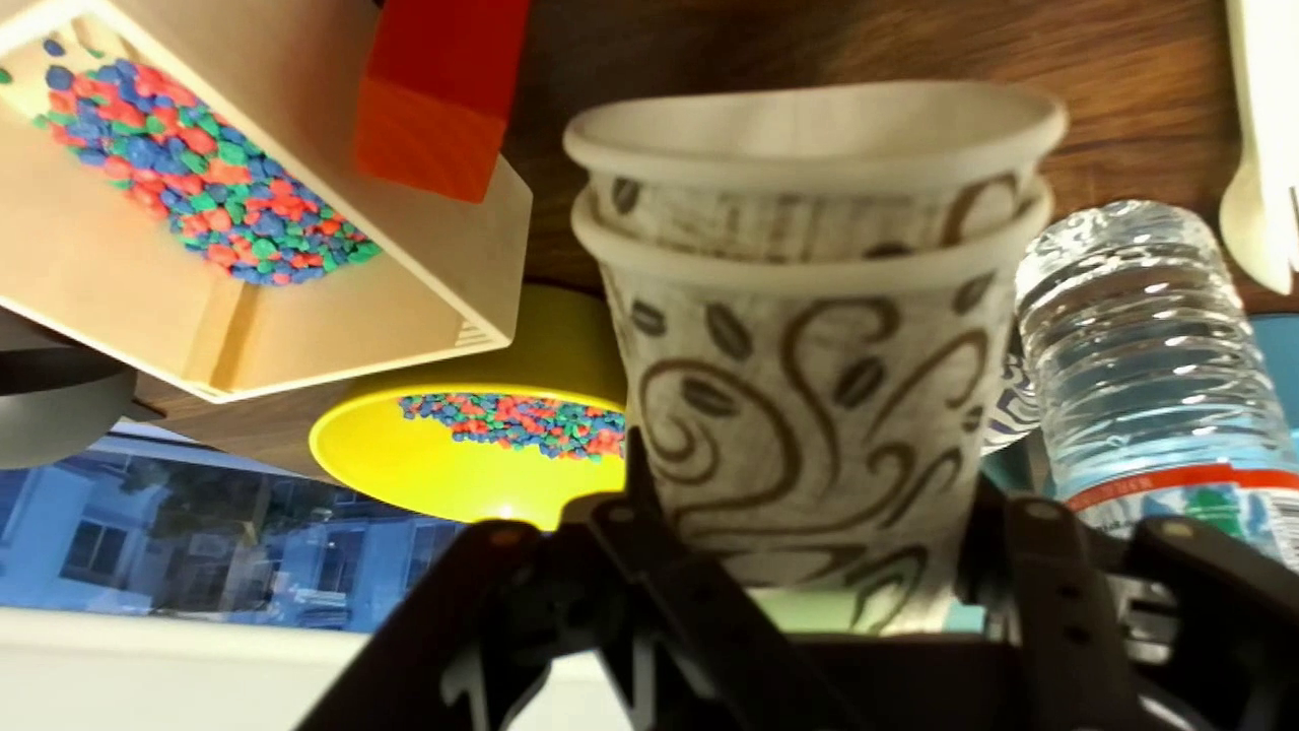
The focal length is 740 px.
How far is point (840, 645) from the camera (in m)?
0.094
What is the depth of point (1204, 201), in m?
0.245
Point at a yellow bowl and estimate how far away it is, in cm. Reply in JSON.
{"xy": [458, 480], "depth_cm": 39.9}
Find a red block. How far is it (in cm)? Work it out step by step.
Location: (439, 77)
Opposite edges: (363, 76), (512, 103)
Size in pixels = sqrt((512 - 363)**2 + (103 - 76)**2) = 151 px
Physical size ~ 2.8 cm
Distance = focal length * physical size / size in pixels = 740 * 2.8 / 151 = 13.7 cm
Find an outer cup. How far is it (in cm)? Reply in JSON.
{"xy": [814, 369], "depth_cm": 9.7}
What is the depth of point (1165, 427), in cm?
21.2
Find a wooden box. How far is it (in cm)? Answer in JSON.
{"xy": [241, 341], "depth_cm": 28.0}
